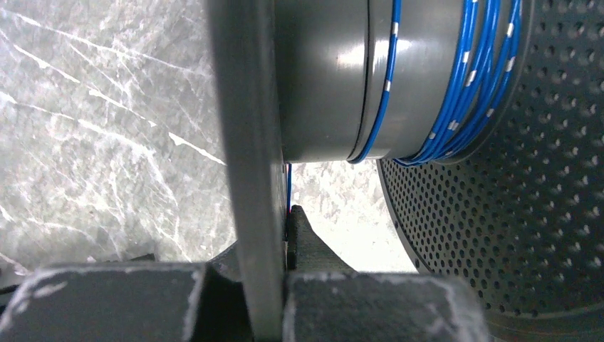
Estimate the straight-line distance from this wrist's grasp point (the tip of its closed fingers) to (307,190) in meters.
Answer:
0.234

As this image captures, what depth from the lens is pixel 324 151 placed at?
0.386ft

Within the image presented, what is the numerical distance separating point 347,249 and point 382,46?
0.314m

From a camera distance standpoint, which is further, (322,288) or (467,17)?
(467,17)

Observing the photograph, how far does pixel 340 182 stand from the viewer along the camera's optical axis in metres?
0.385

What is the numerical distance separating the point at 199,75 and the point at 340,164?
211mm

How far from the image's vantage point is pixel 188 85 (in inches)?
15.21

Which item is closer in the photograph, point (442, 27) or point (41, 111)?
point (442, 27)

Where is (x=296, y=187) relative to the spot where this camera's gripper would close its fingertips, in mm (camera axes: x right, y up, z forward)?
(0, 0, 233)

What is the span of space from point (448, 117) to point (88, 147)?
0.414 metres

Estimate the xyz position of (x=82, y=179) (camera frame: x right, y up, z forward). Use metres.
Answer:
(-0.268, -0.008, 0.373)

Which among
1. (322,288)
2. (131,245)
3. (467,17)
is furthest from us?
(131,245)

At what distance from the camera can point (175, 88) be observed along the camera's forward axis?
1.265 ft

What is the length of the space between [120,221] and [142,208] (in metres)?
0.032

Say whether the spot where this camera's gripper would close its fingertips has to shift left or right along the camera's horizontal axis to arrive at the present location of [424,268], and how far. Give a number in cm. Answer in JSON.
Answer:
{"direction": "right", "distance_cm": 6.2}

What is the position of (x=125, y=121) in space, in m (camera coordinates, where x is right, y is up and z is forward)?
(-0.219, 0.064, 0.380)

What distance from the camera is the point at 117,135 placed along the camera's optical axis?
14.90 inches

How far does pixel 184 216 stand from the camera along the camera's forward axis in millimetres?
375

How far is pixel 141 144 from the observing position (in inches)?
14.92

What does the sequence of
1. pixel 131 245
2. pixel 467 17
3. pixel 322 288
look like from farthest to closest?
1. pixel 131 245
2. pixel 467 17
3. pixel 322 288

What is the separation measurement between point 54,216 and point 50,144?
8.9 centimetres

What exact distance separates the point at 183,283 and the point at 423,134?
4.03 inches

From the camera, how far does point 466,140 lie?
0.114 m

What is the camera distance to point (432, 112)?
0.108m

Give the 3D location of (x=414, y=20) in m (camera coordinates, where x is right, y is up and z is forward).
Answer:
(0.036, 0.048, 0.095)

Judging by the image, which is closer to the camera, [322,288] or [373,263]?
[322,288]

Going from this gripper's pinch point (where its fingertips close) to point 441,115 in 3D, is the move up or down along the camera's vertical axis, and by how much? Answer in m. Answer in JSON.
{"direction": "up", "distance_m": 0.038}
